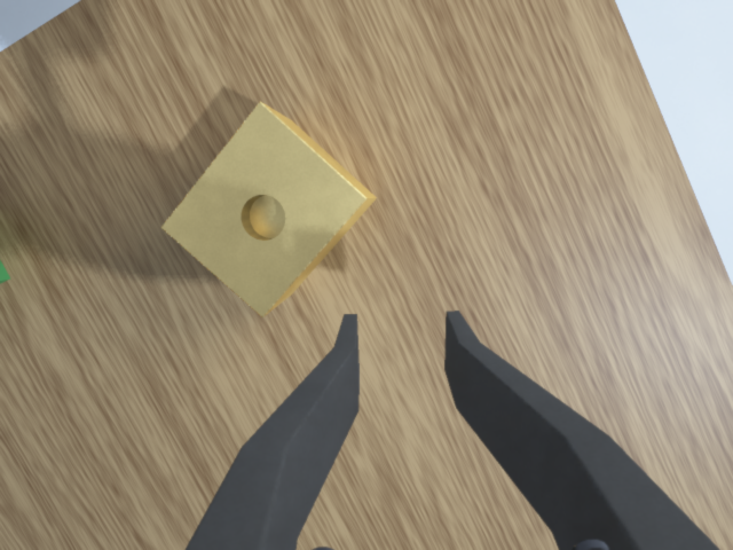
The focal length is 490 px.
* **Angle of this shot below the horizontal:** 79°
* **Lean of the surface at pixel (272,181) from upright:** 90°
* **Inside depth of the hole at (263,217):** 1.0 cm
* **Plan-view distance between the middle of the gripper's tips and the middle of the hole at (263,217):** 6.7 cm
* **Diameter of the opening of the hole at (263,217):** 1.7 cm
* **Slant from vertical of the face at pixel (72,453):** 90°
